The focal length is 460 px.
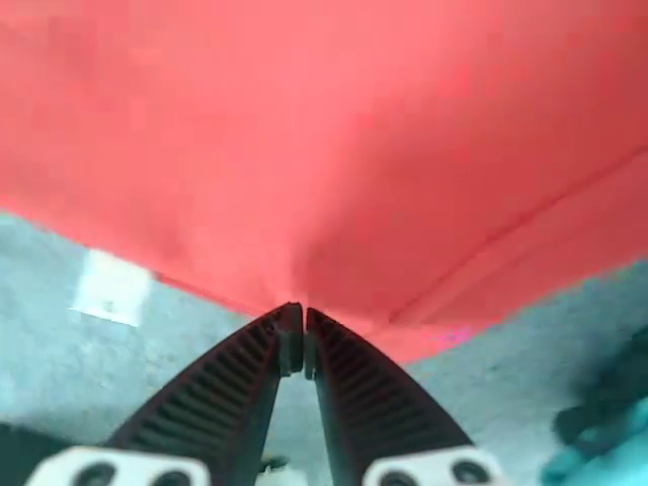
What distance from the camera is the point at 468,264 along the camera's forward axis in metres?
0.147

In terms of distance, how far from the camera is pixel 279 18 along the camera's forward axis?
0.369ft

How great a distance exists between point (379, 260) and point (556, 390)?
0.101 meters

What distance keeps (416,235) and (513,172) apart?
0.108 feet

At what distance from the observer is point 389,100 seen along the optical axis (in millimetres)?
120

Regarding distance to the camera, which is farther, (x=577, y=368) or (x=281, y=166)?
(x=577, y=368)

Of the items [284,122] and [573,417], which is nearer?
[284,122]

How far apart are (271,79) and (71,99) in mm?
58

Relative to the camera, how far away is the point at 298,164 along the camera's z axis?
0.136 meters

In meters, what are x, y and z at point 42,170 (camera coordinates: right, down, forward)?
(-0.092, -0.023, 0.144)

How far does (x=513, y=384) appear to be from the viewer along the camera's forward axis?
0.187 metres

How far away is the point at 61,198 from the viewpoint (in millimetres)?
150

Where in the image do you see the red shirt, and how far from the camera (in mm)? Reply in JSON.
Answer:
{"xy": [305, 133], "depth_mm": 130}

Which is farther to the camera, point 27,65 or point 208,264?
point 208,264

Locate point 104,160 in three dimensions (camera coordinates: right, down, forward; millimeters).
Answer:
(-70, -26, 140)

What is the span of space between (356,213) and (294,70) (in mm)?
44

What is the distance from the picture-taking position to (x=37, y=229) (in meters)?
0.159

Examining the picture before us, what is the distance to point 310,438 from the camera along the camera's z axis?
22.1 cm
